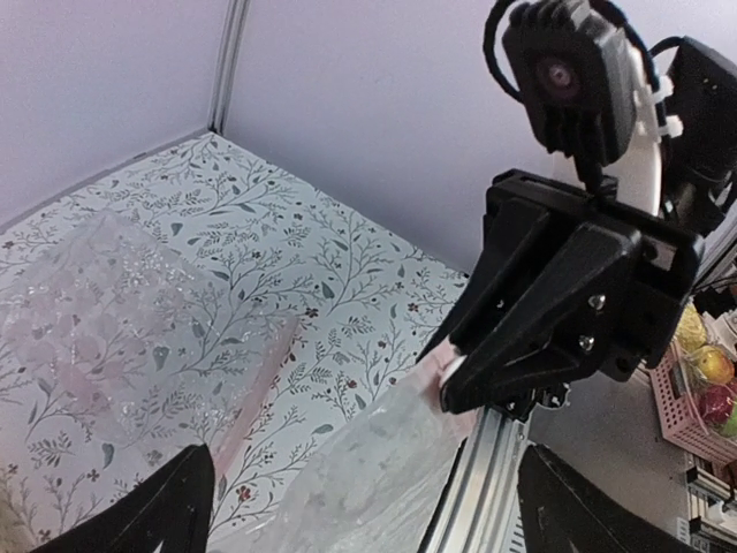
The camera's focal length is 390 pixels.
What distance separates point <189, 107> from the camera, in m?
0.728 m
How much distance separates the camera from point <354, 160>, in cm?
74.4 cm
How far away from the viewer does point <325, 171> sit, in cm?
78.4 cm
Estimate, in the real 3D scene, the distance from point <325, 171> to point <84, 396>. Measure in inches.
23.8 in
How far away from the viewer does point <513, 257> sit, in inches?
5.2 in
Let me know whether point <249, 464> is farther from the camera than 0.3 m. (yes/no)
yes
